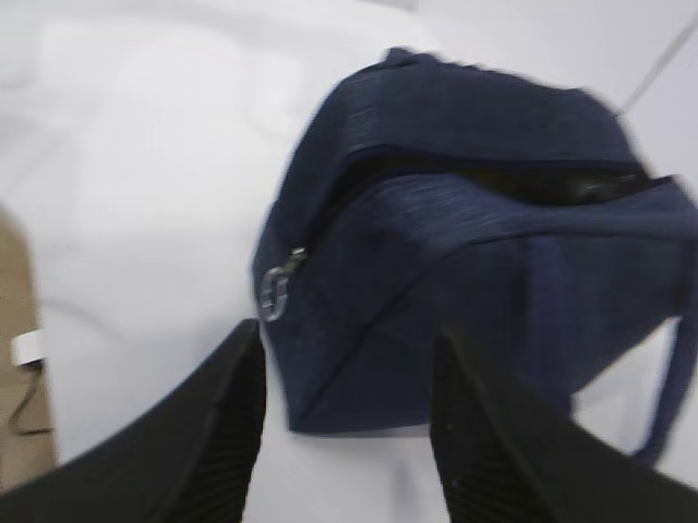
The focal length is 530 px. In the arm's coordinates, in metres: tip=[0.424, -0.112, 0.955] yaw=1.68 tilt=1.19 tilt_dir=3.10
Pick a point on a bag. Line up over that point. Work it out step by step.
Bag: at (459, 262)
Spot straight below the gripper: below the image
Error right in the image ≈ 0.064 m
Error up in the image ≈ 0.074 m
Image right, in the arm's axes = (cos(yaw), sin(yaw)) = (cos(1.68), sin(1.68)) = (-0.109, 0.994)
Image up, in the arm's axes = (-sin(yaw), cos(yaw)) = (-0.994, -0.109)
Move = error right × image right + error up × image up = 0.064 × (-0.109, 0.994) + 0.074 × (-0.994, -0.109) = (-0.081, 0.056) m
Goal = tip + move = (0.424, -0.112) + (-0.081, 0.056) = (0.343, -0.056) m
Distance to move = √((-0.081)² + 0.056²) = 0.098 m
Lined up before the move (within 0.02 m)? 0.098 ≥ 0.02, so no
